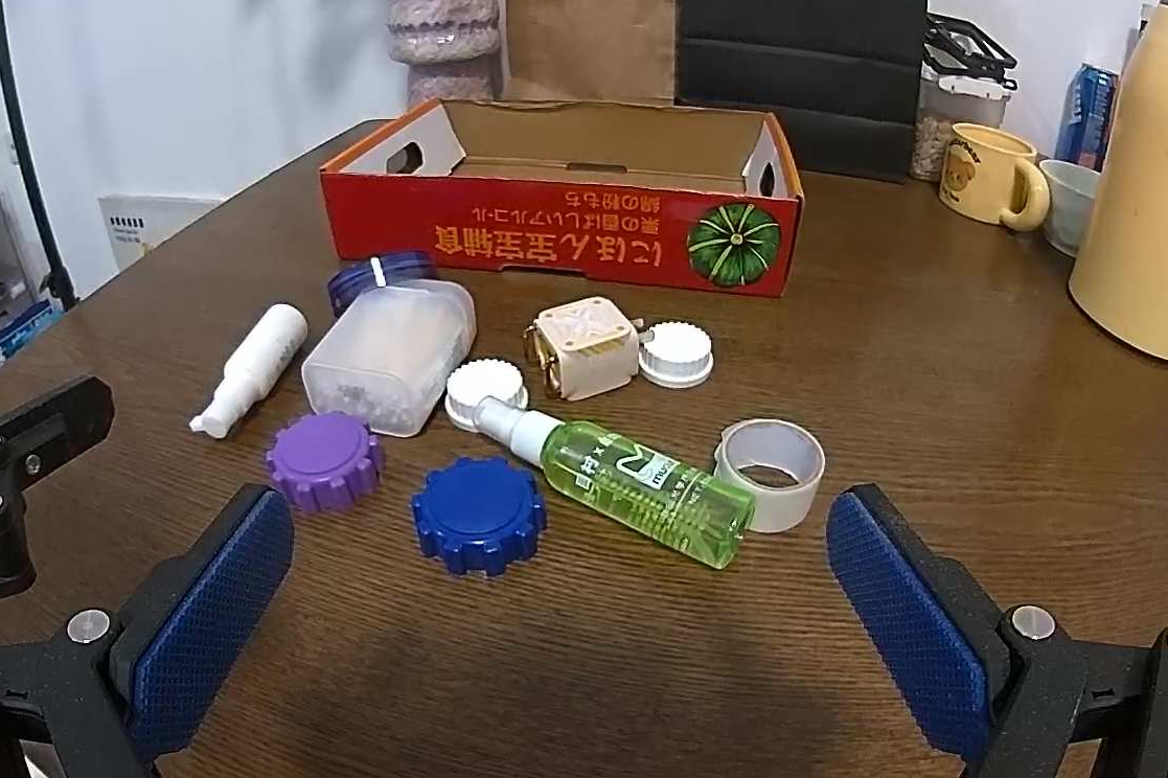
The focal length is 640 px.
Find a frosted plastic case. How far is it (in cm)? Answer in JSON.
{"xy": [388, 357], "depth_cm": 29.4}
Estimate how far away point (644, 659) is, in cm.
19.9
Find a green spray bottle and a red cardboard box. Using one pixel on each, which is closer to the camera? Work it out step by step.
Green spray bottle: pixel (684, 507), depth ≈ 22.6 cm
Red cardboard box: pixel (591, 187), depth ≈ 39.1 cm
Comparison: 22.6 < 39.1
Closer: green spray bottle
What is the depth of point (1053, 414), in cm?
29.0
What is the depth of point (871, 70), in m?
0.566
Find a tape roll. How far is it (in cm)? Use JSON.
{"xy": [765, 441], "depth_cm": 27.0}
